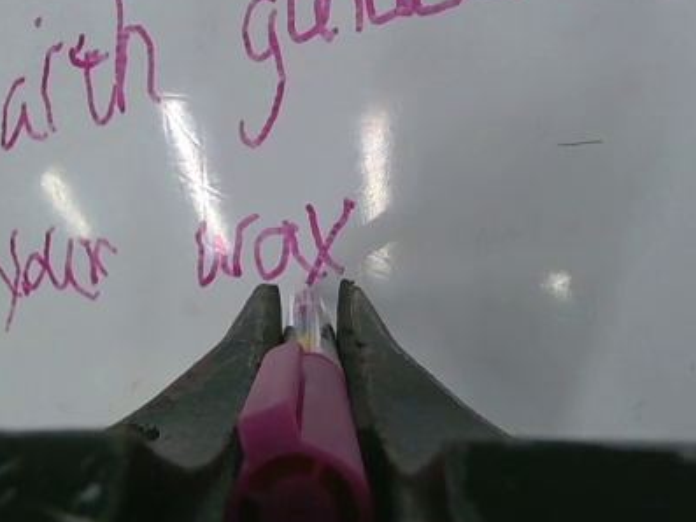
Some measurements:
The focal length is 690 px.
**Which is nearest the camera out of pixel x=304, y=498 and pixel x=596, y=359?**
Pixel x=304, y=498

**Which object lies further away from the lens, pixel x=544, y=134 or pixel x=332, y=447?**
Pixel x=544, y=134

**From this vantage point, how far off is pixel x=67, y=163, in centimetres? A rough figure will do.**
24 centimetres

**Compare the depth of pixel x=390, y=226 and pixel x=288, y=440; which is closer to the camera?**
Pixel x=288, y=440

